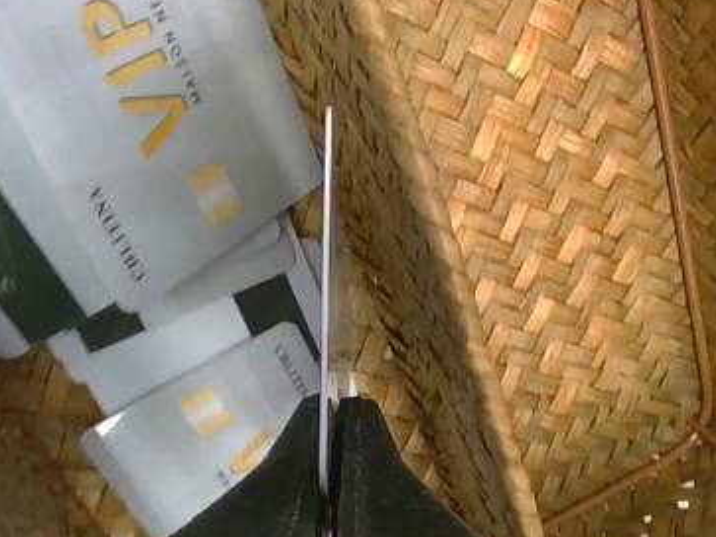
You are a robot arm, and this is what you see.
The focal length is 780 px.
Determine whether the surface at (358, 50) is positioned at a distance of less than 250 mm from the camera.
yes

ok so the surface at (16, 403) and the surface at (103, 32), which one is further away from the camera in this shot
the surface at (16, 403)

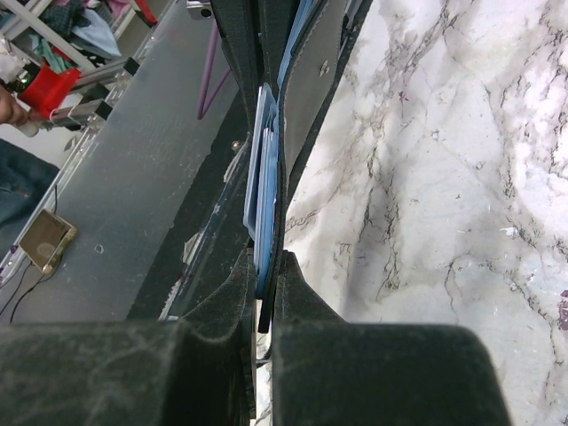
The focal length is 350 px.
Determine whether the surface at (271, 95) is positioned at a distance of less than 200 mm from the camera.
yes

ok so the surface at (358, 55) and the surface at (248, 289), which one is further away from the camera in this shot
the surface at (358, 55)

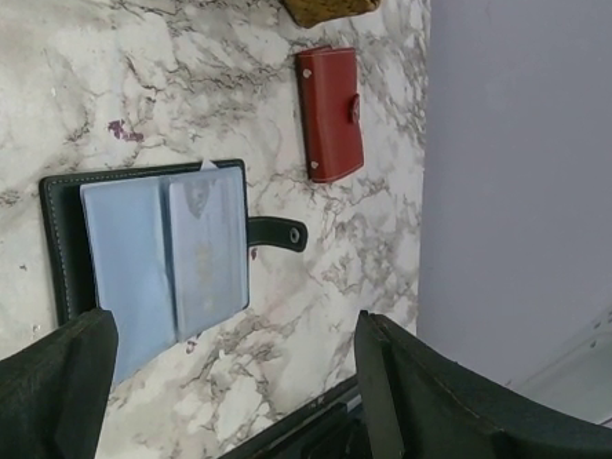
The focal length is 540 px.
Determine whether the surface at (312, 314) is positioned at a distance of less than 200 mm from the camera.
no

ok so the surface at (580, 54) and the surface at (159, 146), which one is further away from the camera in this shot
the surface at (580, 54)

